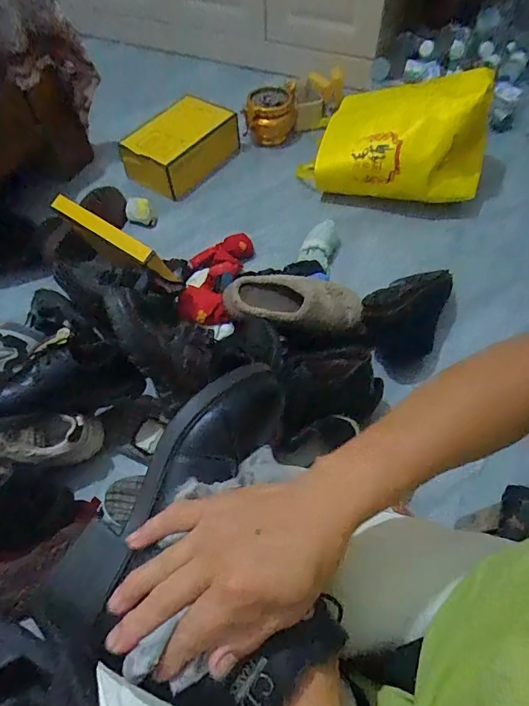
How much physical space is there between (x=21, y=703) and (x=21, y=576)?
0.150 metres

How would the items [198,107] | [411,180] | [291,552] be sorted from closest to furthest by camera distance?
[291,552]
[411,180]
[198,107]

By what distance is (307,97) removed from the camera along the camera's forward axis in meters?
1.129

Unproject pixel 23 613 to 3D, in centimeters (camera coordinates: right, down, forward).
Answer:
(-33.6, 36.3, 60.3)

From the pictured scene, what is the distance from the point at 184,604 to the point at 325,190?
1046mm

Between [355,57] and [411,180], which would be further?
[355,57]

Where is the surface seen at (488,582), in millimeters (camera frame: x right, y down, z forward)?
(143, 147, 275)

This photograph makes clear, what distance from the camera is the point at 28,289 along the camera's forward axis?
105.2cm

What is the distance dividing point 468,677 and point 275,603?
0.123m

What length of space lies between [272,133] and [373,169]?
352 millimetres

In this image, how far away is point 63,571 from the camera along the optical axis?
0.629 meters

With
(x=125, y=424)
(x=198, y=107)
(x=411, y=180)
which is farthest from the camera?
(x=198, y=107)

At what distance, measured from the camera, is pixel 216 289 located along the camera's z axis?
83.8 cm

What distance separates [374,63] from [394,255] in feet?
2.485

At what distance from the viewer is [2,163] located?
0.993 meters

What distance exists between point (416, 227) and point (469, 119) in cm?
24.2

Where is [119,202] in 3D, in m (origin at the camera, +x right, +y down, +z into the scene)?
(-0.363, -0.378, 1.083)

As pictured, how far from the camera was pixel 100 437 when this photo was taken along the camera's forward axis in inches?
30.30

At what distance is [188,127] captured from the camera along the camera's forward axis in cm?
126.7

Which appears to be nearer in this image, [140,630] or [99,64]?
[140,630]

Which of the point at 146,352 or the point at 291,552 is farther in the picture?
the point at 146,352

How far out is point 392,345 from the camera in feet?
2.753

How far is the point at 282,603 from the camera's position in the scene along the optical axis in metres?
0.239
